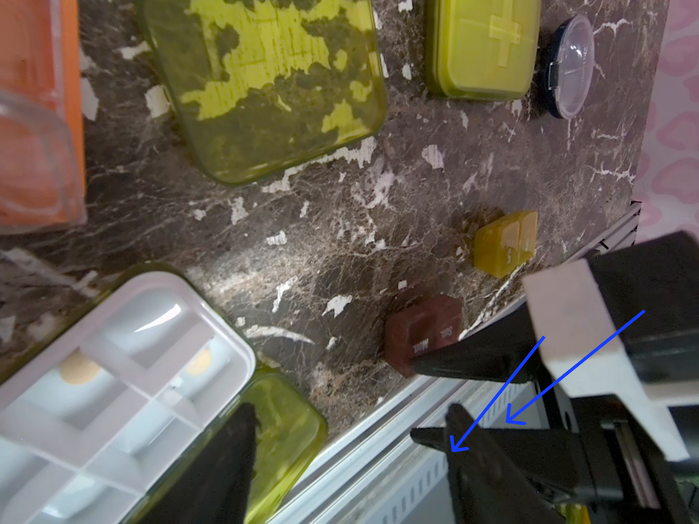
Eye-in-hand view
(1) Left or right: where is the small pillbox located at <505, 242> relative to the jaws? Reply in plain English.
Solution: To bring the tool in line with the small pillbox located at <505, 242>, nudge it right.
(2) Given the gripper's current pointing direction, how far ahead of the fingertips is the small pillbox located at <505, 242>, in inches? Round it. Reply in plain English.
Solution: The forward offset of the small pillbox located at <505, 242> from the gripper's fingertips along the approach axis is 6 inches.
